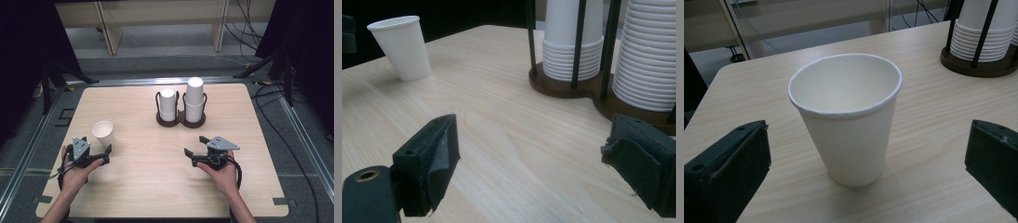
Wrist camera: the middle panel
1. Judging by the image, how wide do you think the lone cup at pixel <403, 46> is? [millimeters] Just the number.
62
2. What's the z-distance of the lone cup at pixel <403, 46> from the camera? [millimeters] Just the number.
303
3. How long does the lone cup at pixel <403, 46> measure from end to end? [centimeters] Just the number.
11
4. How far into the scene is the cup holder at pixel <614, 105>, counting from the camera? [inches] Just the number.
8
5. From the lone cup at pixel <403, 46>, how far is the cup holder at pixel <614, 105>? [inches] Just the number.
12
